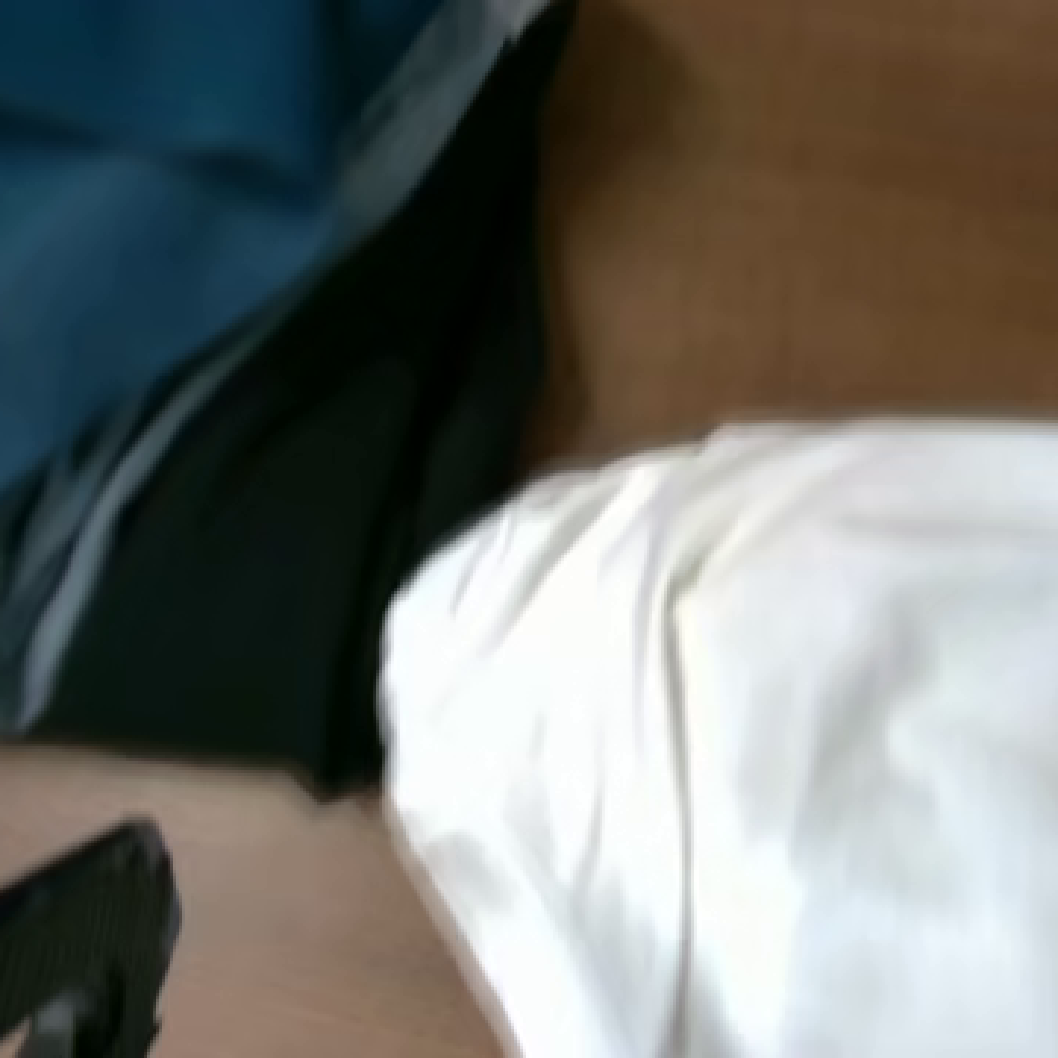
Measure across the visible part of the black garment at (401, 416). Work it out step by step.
Physical size ≈ 6.5 cm
Opposite edges: (259, 351), (516, 468)
Apparent size = √((516 - 259)² + (468 - 351)²) = 282 px
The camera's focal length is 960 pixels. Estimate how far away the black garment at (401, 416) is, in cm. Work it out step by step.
Depth = focal length · physical size / apparent size = 960 · 6.5 / 282 = 22.1 cm
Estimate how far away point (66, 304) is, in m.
0.189
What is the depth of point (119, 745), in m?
0.216
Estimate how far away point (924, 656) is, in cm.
23.5
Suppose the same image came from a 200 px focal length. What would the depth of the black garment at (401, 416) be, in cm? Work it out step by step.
Depth = focal length · physical size / apparent size = 200 · 6.5 / 282 = 4.6 cm
